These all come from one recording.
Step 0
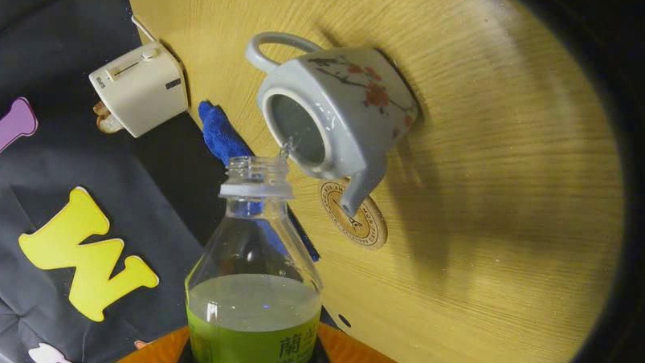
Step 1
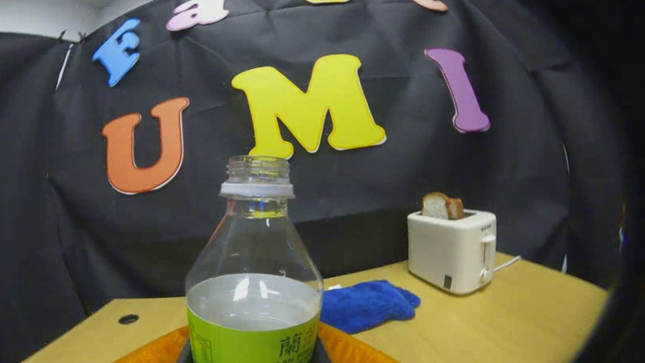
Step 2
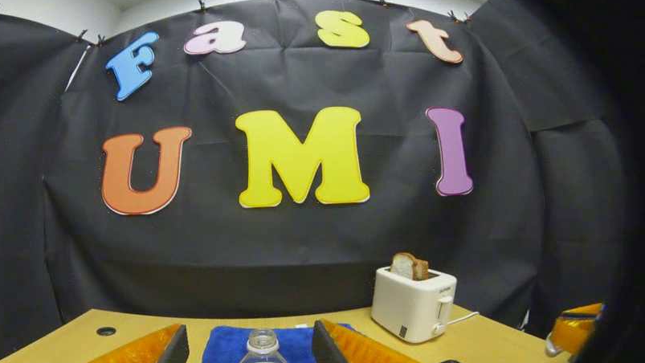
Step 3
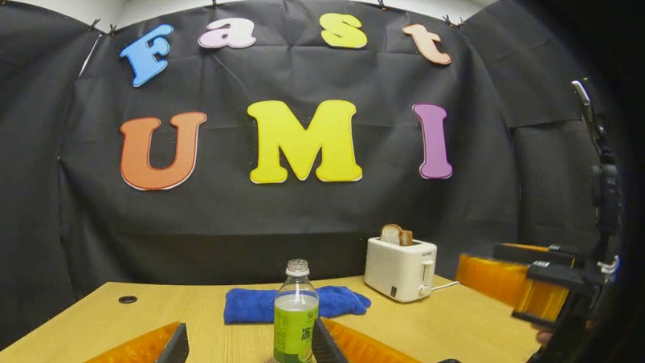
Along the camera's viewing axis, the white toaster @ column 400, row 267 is 573 millimeters out.
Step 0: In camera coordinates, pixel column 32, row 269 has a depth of 281 millimeters.
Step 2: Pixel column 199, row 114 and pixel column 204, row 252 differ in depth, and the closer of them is pixel column 204, row 252.
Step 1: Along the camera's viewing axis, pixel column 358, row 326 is 344 millimeters out.
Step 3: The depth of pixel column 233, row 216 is 652 millimeters.
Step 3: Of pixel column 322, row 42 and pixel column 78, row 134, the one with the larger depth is pixel column 322, row 42.
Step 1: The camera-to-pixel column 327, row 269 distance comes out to 575 millimeters.
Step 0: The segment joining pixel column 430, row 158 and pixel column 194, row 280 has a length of 169 millimeters.
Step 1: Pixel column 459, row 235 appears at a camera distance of 396 millimeters.
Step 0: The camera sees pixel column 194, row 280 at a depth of 87 millimeters.
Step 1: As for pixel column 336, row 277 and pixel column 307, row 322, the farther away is pixel column 336, row 277.
